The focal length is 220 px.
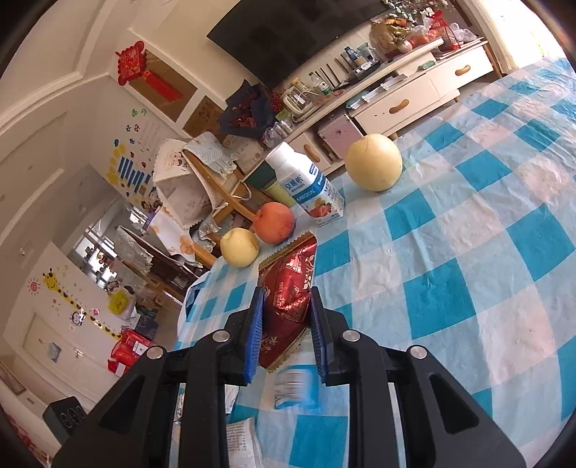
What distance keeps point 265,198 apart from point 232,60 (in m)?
1.17

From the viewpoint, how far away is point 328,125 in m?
1.19

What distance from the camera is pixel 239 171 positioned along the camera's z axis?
1.72 m

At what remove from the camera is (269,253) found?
1.393 ft

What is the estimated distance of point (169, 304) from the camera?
2914mm

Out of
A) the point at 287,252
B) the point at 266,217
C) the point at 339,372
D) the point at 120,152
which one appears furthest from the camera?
the point at 120,152

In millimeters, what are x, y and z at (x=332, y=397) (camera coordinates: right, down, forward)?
(37, 138, 154)

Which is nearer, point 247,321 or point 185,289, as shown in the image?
point 247,321

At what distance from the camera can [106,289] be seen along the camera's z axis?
101.76 inches

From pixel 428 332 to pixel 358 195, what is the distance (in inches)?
9.31

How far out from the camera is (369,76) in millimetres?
975

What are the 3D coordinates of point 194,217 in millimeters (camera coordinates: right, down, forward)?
(-732, -158, 1588)

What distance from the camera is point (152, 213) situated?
1.45 metres

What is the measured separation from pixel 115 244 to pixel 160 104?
1.27 m

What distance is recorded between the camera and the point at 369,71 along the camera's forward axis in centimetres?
98.0

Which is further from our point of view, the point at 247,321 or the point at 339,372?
the point at 247,321

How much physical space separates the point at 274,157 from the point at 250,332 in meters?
0.26
